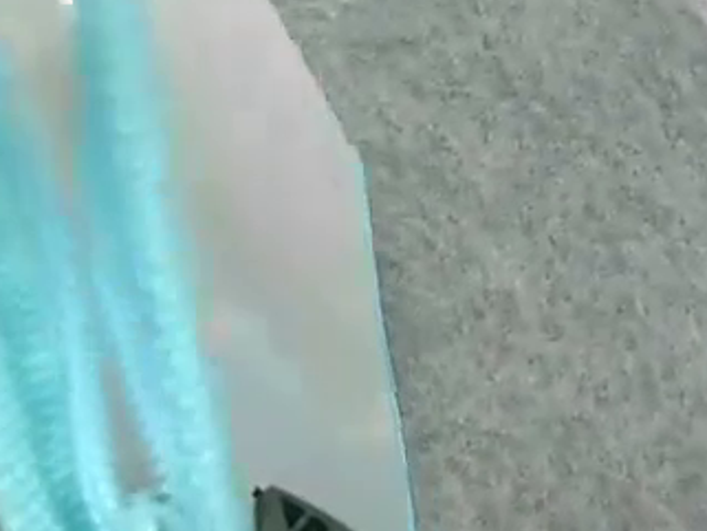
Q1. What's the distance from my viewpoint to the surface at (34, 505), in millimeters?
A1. It's roughly 97 mm from the lens.

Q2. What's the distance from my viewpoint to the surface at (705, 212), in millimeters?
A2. It's roughly 381 mm from the lens.

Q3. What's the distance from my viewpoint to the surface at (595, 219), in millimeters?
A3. It's roughly 357 mm from the lens.

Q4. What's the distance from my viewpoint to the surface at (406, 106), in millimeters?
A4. It's roughly 343 mm from the lens.

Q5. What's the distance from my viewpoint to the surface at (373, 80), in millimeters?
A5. It's roughly 342 mm from the lens.

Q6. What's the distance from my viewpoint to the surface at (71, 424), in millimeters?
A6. It's roughly 100 mm from the lens.

